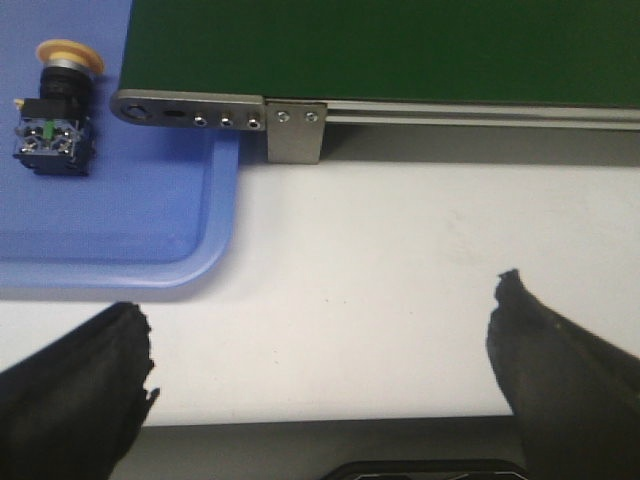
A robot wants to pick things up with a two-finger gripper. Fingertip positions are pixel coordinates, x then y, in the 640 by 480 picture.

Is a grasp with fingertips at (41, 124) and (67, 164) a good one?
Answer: No

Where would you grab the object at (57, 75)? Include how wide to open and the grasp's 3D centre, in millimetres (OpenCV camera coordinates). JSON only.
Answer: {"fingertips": [[12, 114], [112, 120]], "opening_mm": 62, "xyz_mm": [-166, -65, 317]}

